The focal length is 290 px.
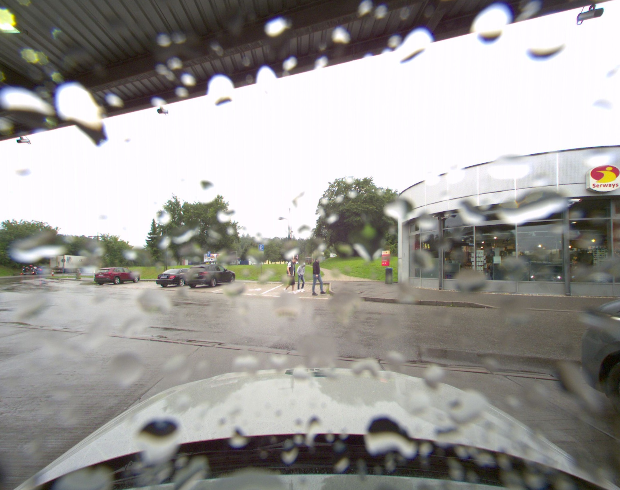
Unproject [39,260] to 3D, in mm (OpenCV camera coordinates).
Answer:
(-57291, 3280, 59376)

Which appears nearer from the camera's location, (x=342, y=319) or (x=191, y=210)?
(x=342, y=319)

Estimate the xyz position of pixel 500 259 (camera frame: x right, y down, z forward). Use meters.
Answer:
(9.37, 0.70, 14.25)

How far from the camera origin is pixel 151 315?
847cm

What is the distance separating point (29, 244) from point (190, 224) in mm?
33932

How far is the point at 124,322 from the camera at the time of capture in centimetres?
757

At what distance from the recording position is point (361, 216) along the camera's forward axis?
4505cm

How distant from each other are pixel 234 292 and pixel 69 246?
88.4 meters

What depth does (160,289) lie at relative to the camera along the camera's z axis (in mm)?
20232

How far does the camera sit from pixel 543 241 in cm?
1743

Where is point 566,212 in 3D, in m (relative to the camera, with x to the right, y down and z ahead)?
(12.00, -1.47, 13.72)

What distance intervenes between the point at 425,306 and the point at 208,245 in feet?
178

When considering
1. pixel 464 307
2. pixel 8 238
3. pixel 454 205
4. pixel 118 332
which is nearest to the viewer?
pixel 118 332

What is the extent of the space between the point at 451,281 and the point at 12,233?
246 ft

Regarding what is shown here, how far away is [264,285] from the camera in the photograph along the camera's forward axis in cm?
2034

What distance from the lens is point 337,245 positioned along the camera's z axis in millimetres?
51664

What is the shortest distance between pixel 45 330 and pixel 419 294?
11724 millimetres

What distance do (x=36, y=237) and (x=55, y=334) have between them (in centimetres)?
7062

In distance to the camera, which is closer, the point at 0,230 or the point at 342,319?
the point at 342,319

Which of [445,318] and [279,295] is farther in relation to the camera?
[279,295]

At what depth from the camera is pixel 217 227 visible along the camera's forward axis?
51.4m

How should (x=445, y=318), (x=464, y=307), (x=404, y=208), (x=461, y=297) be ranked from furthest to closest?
(x=404, y=208), (x=461, y=297), (x=464, y=307), (x=445, y=318)

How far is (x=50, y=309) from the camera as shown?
1006cm
